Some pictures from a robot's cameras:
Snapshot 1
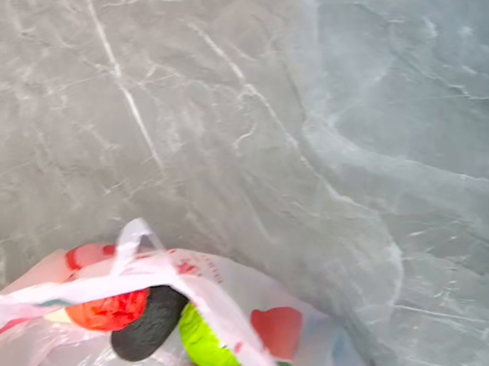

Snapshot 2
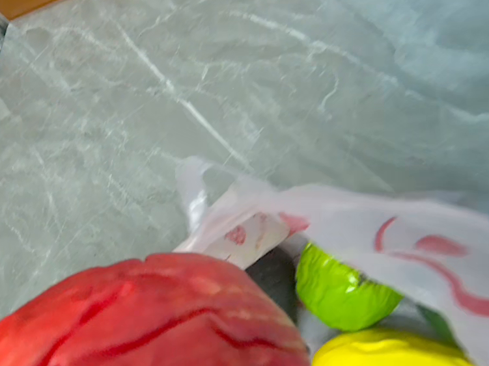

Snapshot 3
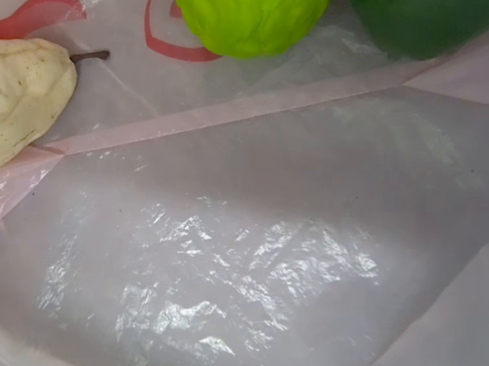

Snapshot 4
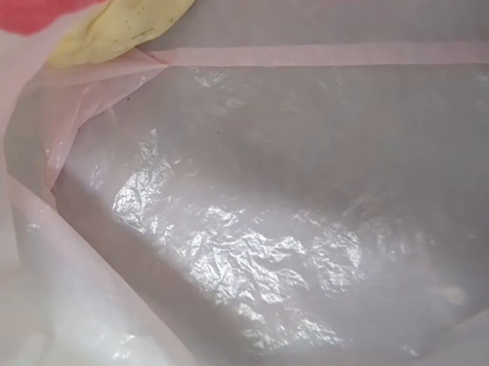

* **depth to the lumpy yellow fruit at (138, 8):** 19.3 cm.
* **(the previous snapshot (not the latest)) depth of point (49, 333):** 22.2 cm.
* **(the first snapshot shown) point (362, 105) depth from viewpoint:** 49.4 cm.
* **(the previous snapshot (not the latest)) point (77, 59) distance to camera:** 21.4 cm.
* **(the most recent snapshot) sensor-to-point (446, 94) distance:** 21.1 cm.
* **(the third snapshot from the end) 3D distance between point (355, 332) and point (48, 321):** 30.2 cm.
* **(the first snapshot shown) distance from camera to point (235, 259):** 45.2 cm.
